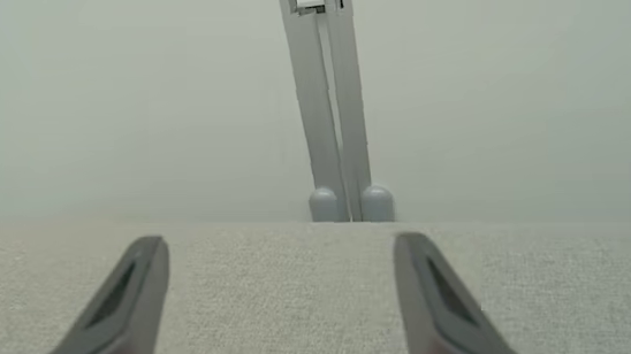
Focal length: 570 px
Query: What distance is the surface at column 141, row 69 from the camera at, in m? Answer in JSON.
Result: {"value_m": 0.742}
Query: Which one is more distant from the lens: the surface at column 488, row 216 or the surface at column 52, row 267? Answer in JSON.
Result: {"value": "surface at column 488, row 216"}
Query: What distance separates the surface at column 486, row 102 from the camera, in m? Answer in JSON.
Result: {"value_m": 0.660}
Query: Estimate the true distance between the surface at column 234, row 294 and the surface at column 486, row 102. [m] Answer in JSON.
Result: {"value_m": 0.413}
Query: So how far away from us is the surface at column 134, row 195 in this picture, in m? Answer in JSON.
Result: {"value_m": 0.850}
